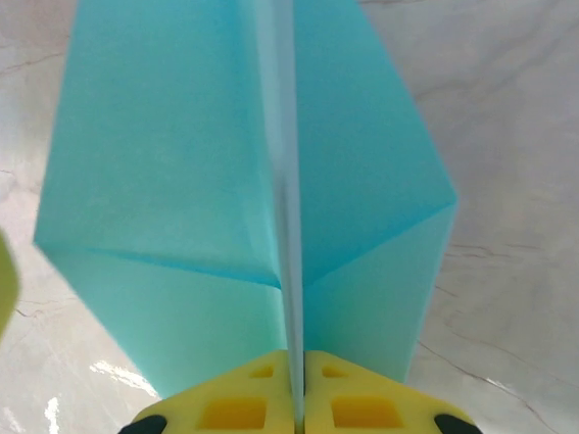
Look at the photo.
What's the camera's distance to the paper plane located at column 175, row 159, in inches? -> The paper plane located at column 175, row 159 sits about 3.5 inches away.
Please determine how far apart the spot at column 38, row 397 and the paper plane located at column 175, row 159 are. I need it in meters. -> approx 0.122 meters
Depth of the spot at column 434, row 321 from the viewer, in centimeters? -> It's about 9.4 centimeters away.
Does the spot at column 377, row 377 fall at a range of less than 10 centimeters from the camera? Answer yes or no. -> yes
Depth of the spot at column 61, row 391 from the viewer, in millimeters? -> It's roughly 144 millimeters from the lens.
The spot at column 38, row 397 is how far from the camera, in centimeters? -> The depth is 14.9 centimeters.
